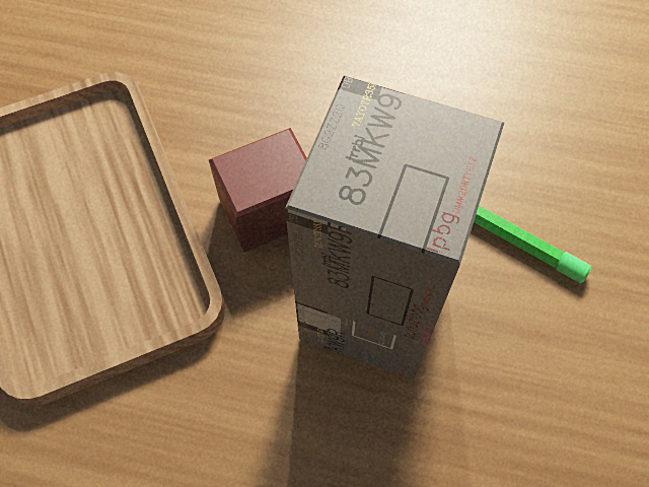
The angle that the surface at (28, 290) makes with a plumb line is 90°.
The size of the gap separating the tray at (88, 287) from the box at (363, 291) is 3cm.
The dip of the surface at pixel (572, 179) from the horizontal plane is 0°.
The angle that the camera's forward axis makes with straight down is 25°.
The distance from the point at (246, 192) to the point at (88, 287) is 8cm.
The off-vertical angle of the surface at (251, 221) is 0°.
